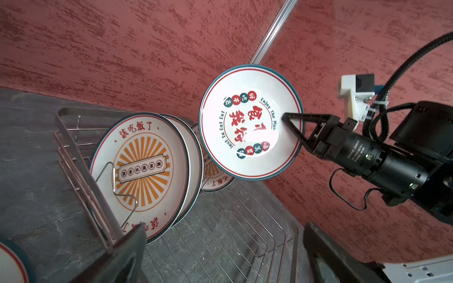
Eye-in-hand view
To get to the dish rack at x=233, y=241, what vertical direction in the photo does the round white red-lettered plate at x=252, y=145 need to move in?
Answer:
Down.
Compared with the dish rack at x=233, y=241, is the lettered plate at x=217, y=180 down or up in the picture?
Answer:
Up.
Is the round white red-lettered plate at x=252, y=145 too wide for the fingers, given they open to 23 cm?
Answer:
Nope.
